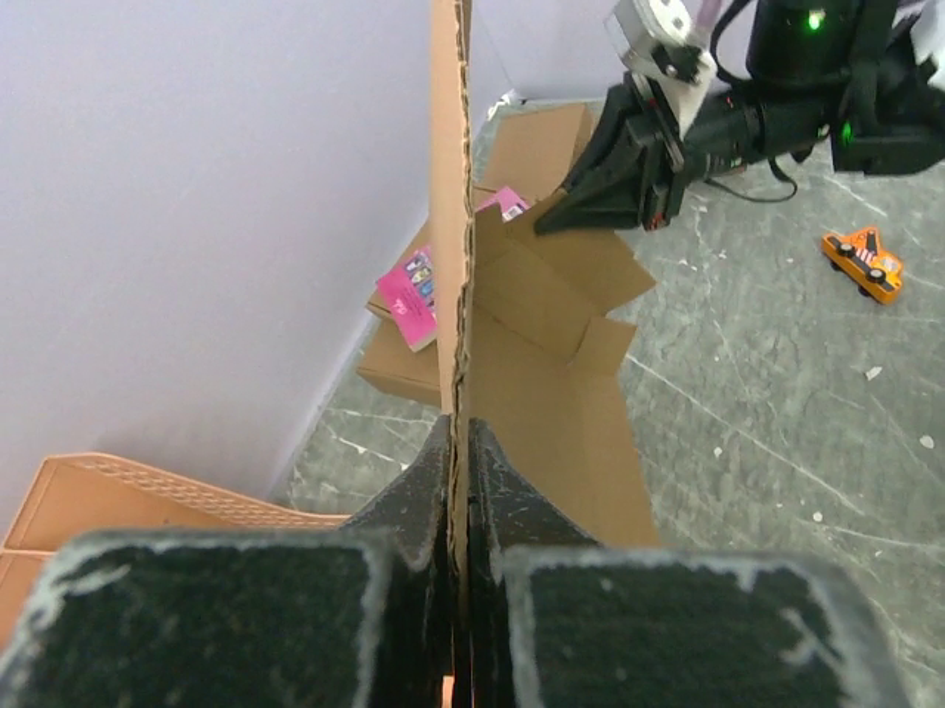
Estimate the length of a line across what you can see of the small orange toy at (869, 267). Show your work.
Physical span ≈ 8.0 cm
Edges: (845, 234), (894, 301)
Span in the image = √((894 − 845)² + (301 − 234)²) = 83 px
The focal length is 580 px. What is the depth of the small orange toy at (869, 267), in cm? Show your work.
Distance from the camera = focal length × physical span ÷ span in the image = 580 × 8.0 ÷ 83 = 55.9 cm
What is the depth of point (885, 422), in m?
0.486
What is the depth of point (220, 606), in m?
0.041
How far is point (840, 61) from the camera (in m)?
0.342
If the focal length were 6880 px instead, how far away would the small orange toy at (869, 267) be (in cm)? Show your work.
Distance from the camera = focal length × physical span ÷ span in the image = 6880 × 8.0 ÷ 83 = 663.1 cm
